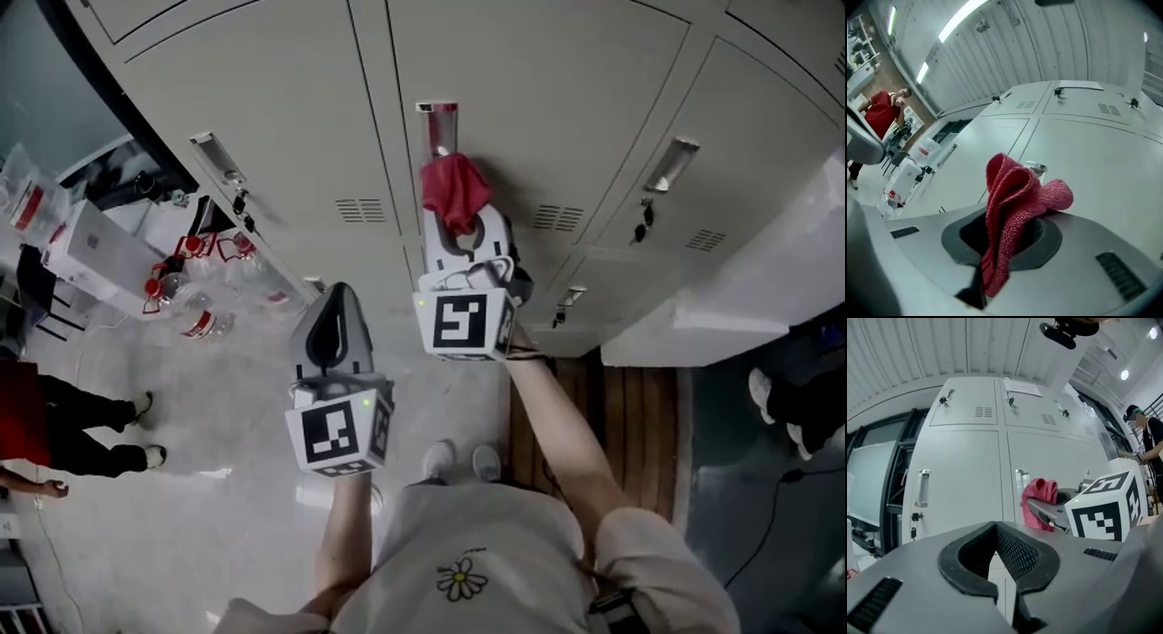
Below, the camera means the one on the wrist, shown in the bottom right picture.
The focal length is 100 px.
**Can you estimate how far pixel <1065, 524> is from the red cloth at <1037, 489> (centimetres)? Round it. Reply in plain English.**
Between the red cloth at <1037, 489> and pixel <1065, 524>, the distance is 9cm.

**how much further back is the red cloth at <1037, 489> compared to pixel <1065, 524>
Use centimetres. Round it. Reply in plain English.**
Along the depth axis, the red cloth at <1037, 489> lies beyond pixel <1065, 524> by 8cm.

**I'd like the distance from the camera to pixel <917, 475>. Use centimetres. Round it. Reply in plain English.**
In camera coordinates, pixel <917, 475> has a depth of 23cm.

